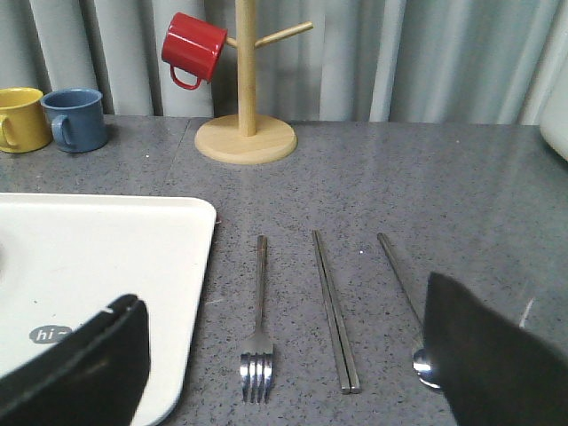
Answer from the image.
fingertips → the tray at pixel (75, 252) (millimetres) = 371
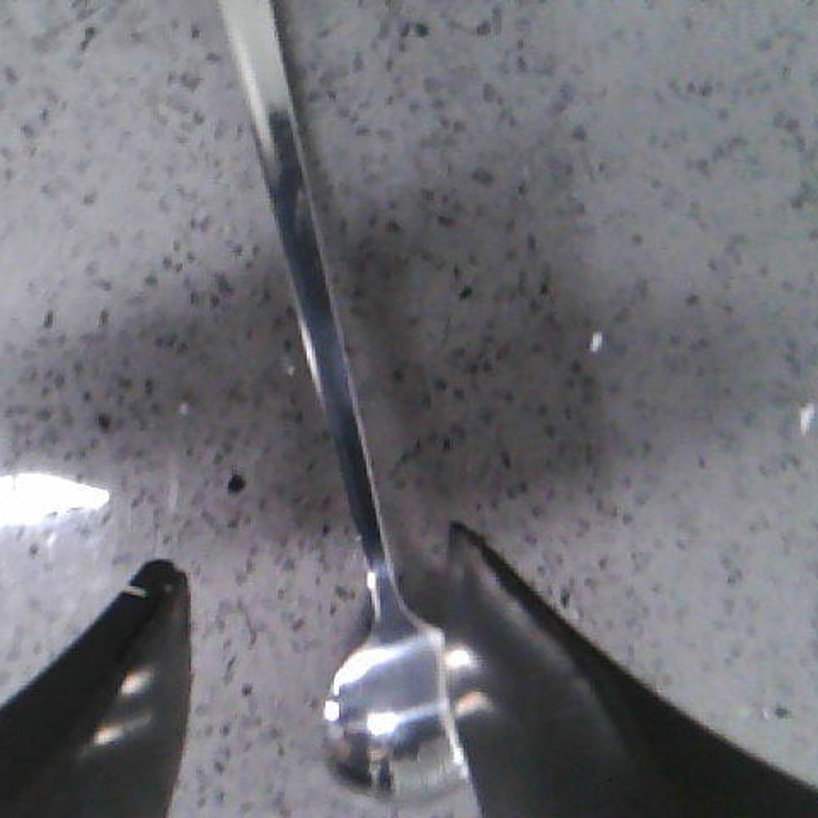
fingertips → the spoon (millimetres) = 71
